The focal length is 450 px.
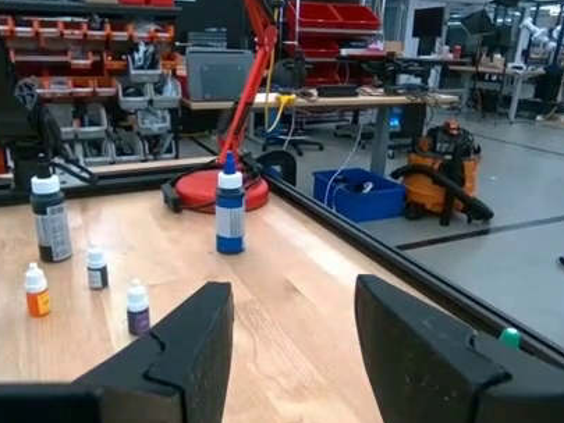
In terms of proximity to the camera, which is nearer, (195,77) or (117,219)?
(117,219)

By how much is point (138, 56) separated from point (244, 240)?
1893 millimetres

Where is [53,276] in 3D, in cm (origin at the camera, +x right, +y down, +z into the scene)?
(-24.3, 6.9, 46.3)

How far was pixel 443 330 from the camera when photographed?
7.6 centimetres

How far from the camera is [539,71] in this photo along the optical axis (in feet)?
16.514

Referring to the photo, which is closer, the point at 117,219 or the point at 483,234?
the point at 117,219

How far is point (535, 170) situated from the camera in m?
4.306

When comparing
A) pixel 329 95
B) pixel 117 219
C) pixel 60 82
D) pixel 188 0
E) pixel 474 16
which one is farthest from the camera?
pixel 474 16

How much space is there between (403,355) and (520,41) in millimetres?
5857

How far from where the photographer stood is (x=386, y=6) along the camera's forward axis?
4754 mm

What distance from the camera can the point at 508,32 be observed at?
16.301ft

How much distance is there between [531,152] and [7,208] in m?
5.206

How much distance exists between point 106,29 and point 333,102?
1.238 m

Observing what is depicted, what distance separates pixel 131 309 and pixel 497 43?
552.7 centimetres

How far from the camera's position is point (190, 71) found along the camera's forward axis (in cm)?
226.8

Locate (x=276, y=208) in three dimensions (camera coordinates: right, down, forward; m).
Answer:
(-0.009, -0.005, 0.679)

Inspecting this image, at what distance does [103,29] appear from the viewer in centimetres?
209.7

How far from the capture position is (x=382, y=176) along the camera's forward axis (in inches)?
121.43

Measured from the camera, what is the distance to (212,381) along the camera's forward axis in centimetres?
7.6

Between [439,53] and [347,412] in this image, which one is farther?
[439,53]

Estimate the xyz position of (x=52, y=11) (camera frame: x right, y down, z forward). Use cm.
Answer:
(-107.4, -93.4, 202.9)

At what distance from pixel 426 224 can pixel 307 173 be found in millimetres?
936

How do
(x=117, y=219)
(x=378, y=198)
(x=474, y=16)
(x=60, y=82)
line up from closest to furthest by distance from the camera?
(x=117, y=219)
(x=60, y=82)
(x=378, y=198)
(x=474, y=16)
